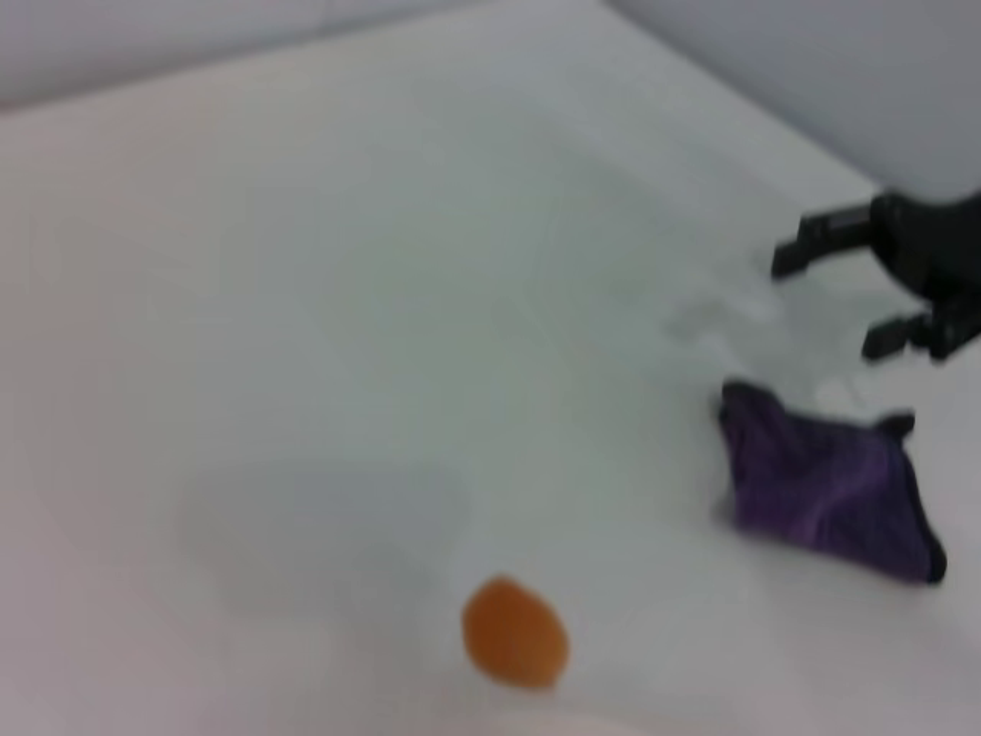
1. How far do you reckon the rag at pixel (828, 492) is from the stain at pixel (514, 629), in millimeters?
about 183 mm
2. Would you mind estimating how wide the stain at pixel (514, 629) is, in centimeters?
about 4.1 cm
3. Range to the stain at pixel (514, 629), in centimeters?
about 33.3 cm
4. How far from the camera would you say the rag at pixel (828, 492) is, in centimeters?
about 43.4 cm
